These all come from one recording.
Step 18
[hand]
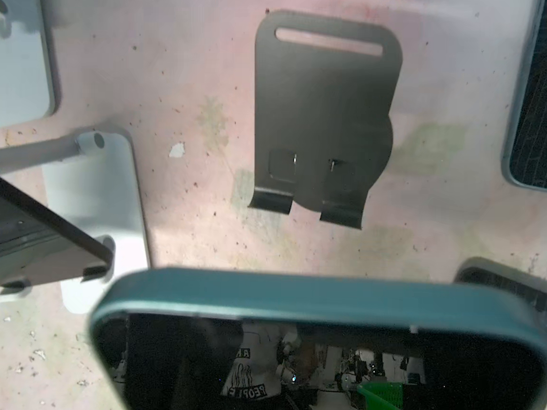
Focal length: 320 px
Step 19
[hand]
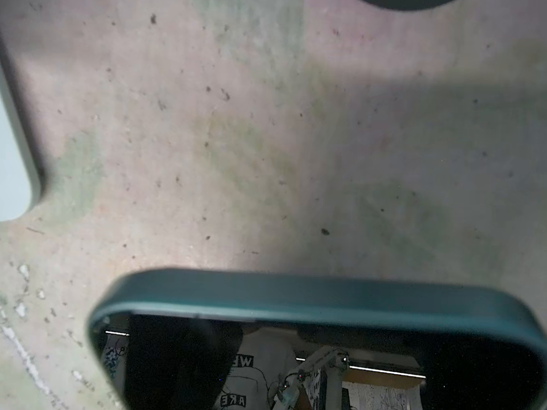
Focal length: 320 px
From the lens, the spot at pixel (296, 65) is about 3.9 inches away.
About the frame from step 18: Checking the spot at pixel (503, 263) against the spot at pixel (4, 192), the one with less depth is the spot at pixel (4, 192).
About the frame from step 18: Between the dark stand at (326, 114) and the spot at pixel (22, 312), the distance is 10.3 inches.
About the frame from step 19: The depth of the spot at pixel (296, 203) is 4.3 inches.
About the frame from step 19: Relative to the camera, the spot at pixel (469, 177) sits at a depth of 3.9 inches.
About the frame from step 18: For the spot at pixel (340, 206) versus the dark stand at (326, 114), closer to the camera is the dark stand at (326, 114).
